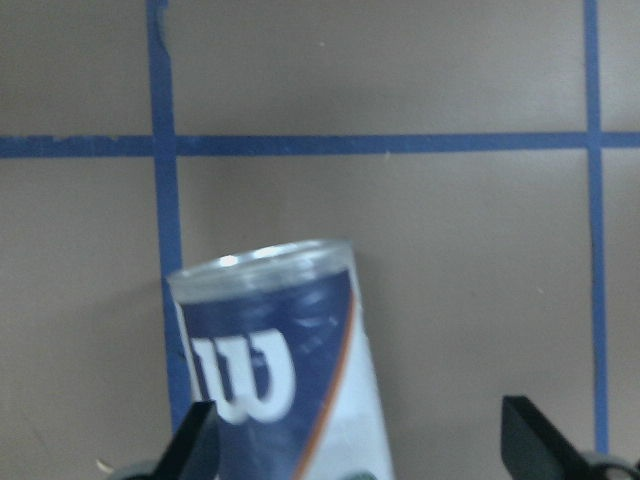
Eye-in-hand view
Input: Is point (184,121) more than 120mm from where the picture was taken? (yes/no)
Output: yes
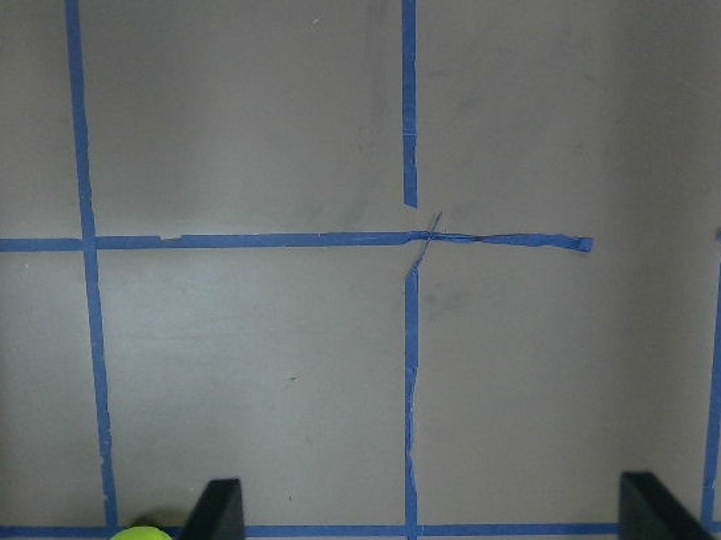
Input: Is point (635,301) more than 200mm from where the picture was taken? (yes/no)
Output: yes
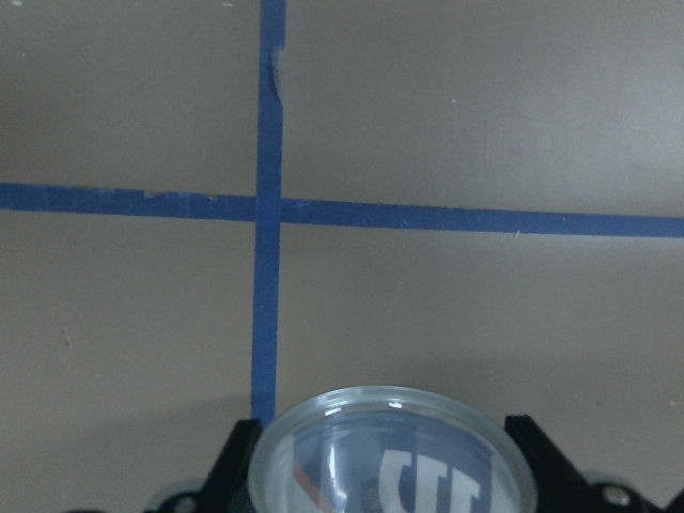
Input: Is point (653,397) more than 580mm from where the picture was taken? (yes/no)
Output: no
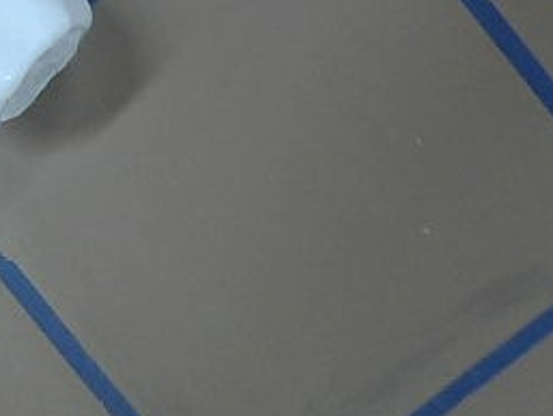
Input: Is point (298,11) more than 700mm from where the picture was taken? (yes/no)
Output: no
